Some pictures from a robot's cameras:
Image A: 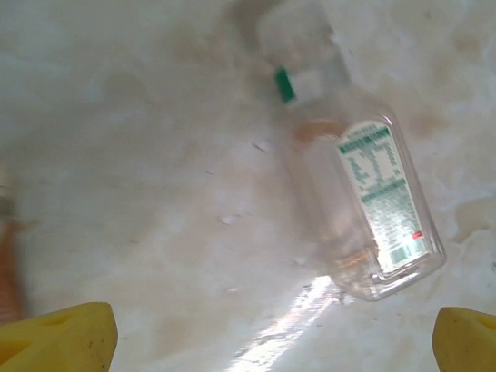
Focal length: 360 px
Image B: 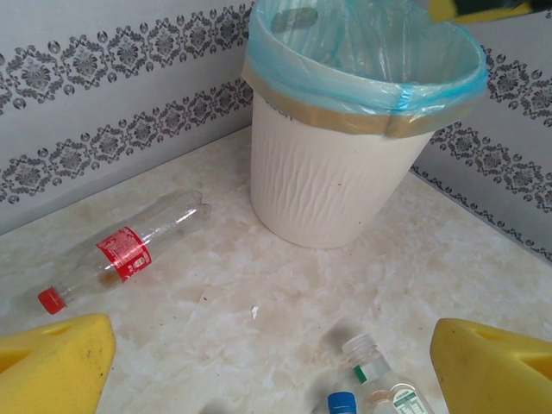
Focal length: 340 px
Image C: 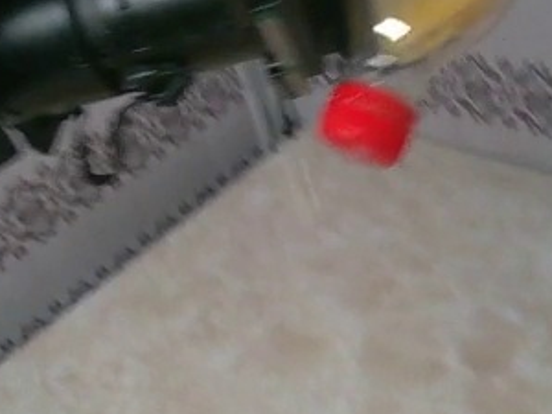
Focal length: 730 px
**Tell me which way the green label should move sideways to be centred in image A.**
left

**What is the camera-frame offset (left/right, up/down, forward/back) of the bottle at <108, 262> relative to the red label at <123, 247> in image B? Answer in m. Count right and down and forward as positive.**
(-0.015, 0.017, -0.011)

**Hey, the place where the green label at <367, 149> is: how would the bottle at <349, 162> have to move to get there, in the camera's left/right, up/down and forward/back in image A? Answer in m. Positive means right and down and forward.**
(0.009, -0.007, 0.001)

